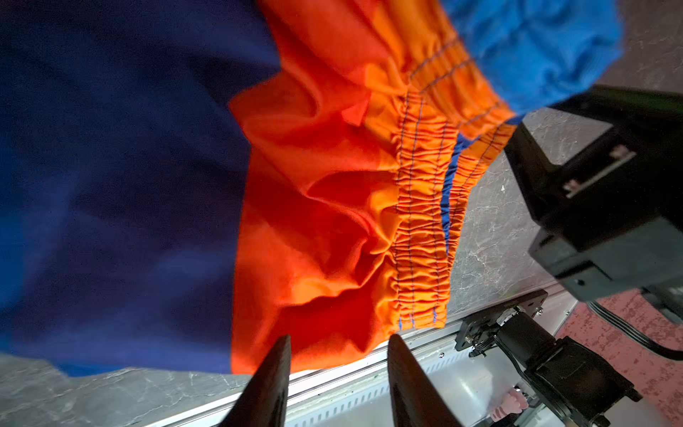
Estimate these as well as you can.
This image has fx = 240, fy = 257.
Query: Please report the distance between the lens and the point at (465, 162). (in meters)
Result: About 0.136 meters from the camera.
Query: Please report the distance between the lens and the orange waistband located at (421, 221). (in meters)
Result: About 0.146 meters from the camera.
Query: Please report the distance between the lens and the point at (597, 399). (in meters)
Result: About 0.280 meters from the camera.
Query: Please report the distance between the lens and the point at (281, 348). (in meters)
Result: About 0.084 meters from the camera.
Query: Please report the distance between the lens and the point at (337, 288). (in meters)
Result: About 0.141 meters from the camera.
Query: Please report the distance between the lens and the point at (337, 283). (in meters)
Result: About 0.139 meters from the camera.
